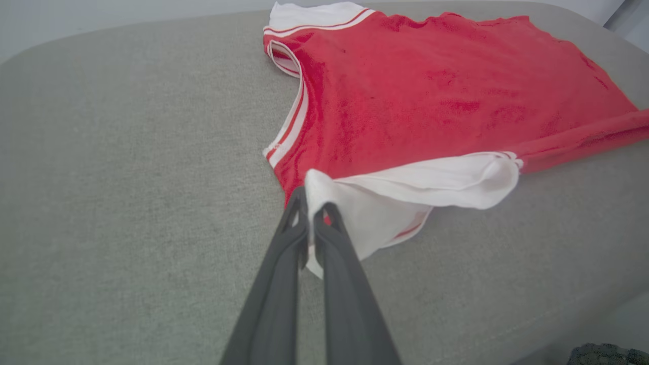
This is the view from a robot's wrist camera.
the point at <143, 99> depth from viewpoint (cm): 24.9
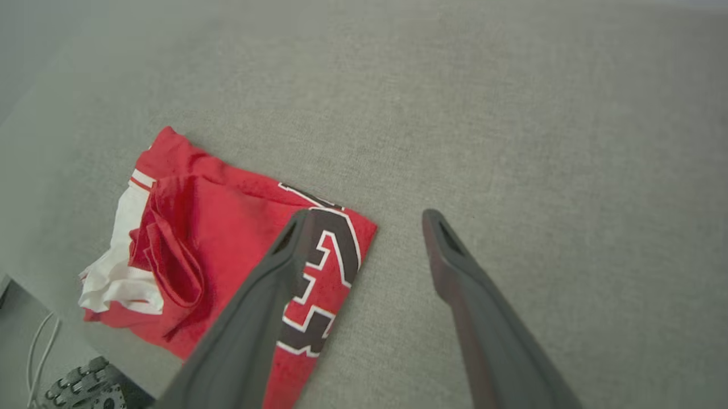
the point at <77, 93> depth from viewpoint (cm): 38.8
